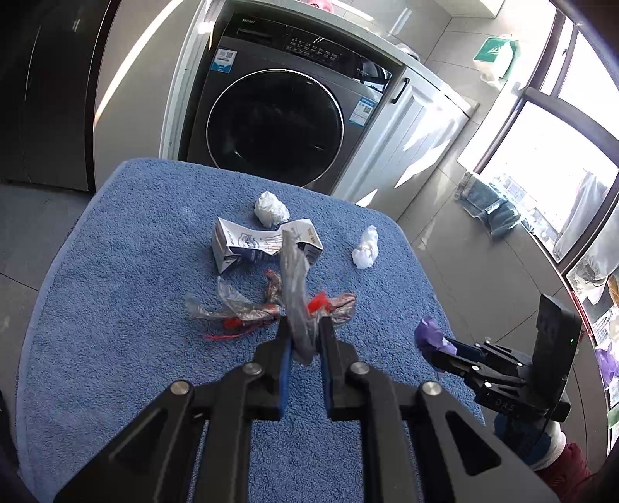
Give the depth of the point at <328, 366> relative to the camera. Answer in centimetres. Digits only.
Answer:
8.3
camera to the blue towel at <116, 271> distance pls
Answer in centimetres. Digits only.
Answer:
19.2
which one closer to camera, the purple tuft at <427, 337> or the point at <218, 267>?
Answer:
purple tuft at <427, 337>
How much is the distance from the point at <276, 459> to the purple tuft at <427, 337>? Answer in centimetres. Digits only.
Answer:
18.1
Depth ordering question: the point at <212, 404> in front of the point at <161, 122> relative to the camera?
Answer:
yes
Tell me how far it is between the point at <328, 366> and the blue towel at <116, 271>. Answer in centimetres. Digits only.
Answer:
23.7
How far away from the viewer does the point at <276, 459> sit? Answer in centimetres. Digits only.
Answer:
14.5
Give me the direct distance from the point at <161, 122> to the point at <212, 404>. Answer in centimetres. Digits only.
Answer:
83.8
